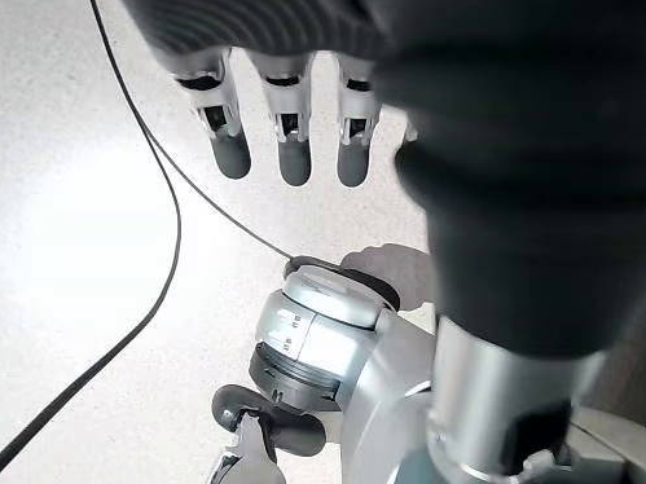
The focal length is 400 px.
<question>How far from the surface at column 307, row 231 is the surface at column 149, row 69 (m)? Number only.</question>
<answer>0.34</answer>
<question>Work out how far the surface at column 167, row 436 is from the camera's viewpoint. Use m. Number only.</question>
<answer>0.62</answer>
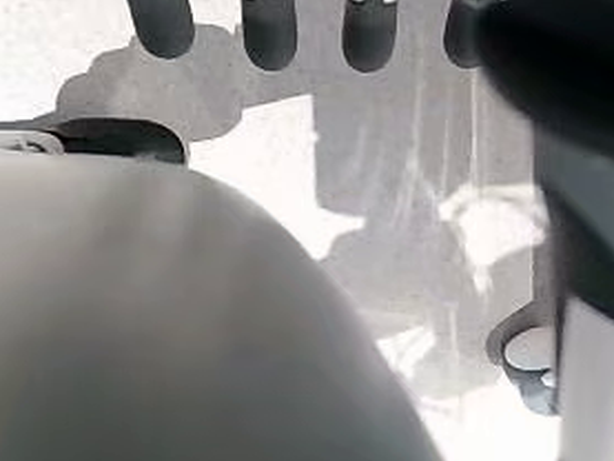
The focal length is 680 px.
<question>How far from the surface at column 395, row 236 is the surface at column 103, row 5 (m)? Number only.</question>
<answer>0.37</answer>
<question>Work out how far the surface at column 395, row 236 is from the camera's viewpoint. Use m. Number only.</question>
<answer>0.73</answer>
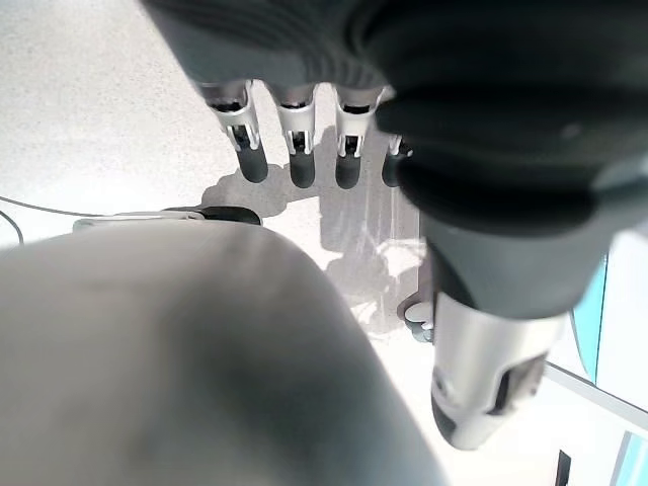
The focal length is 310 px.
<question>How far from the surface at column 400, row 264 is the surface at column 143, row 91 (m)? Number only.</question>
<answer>0.64</answer>
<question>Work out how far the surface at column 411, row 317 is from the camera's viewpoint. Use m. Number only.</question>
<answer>0.75</answer>
